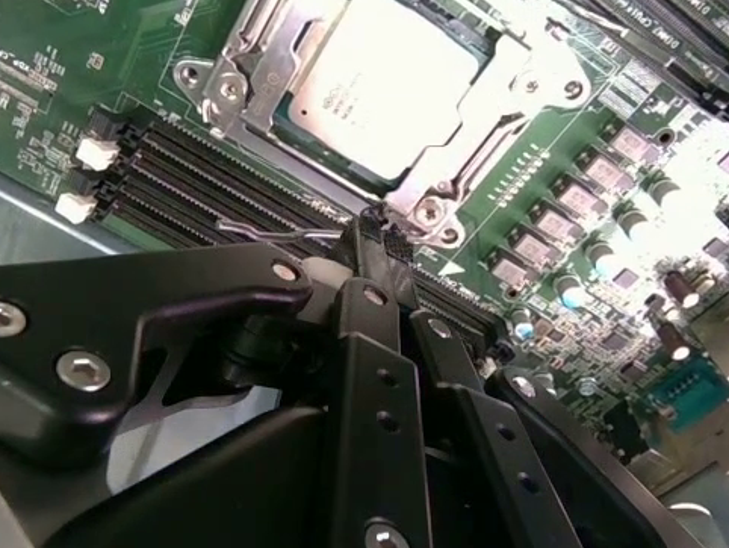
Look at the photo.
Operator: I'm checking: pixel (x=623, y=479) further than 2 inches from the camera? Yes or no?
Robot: Yes.
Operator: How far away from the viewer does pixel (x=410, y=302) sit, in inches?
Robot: 5.2
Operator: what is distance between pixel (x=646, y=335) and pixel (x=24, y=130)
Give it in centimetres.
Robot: 22.1
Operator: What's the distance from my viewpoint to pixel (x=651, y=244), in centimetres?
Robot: 19.6
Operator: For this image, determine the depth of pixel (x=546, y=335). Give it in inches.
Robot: 8.6
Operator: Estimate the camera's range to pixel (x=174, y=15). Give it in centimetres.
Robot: 16.4
